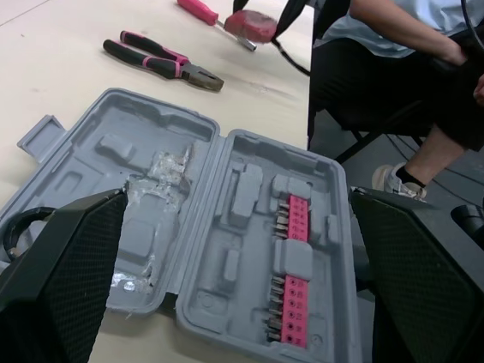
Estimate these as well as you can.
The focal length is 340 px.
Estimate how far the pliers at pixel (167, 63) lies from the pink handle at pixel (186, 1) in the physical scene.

Approximately 21.9 centimeters.

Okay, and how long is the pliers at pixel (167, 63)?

That's around 15.4 centimeters.

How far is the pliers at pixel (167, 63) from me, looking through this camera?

I'd say 41.2 centimeters.

